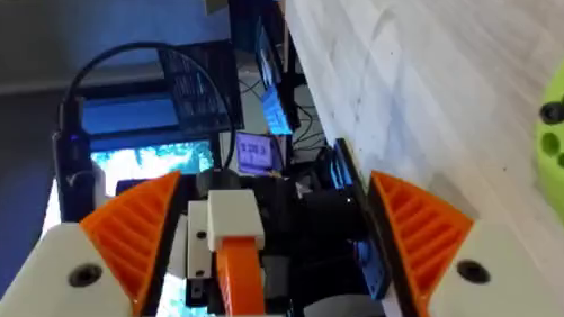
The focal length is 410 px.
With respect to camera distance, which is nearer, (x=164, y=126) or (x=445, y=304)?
(x=445, y=304)

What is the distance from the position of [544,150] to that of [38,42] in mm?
3666

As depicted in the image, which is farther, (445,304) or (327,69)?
(327,69)

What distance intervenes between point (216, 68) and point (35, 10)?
1788 mm

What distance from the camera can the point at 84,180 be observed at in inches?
13.58

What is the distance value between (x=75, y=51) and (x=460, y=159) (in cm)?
355.7

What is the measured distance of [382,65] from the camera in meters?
0.386

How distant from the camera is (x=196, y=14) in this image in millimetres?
3131

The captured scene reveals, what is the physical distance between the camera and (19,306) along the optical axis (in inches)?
3.93

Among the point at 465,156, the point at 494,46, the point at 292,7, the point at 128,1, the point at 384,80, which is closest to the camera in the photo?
the point at 494,46

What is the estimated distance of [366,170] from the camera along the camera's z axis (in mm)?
467

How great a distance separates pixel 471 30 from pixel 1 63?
3843 mm

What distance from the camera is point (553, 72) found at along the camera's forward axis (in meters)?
0.188

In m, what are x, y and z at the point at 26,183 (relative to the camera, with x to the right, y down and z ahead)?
(-1.884, 0.187, 2.970)

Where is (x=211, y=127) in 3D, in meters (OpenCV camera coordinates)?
(-0.408, -0.178, 2.349)

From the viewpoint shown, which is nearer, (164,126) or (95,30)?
(95,30)

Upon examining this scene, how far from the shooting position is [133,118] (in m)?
3.550

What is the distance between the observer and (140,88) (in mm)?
3611

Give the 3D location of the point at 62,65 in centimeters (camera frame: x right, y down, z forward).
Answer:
(-180.9, -76.6, 332.9)

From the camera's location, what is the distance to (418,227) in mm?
137

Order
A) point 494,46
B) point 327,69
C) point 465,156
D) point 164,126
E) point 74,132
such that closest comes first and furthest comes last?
point 494,46 → point 465,156 → point 74,132 → point 327,69 → point 164,126

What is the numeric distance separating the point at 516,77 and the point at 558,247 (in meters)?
0.086
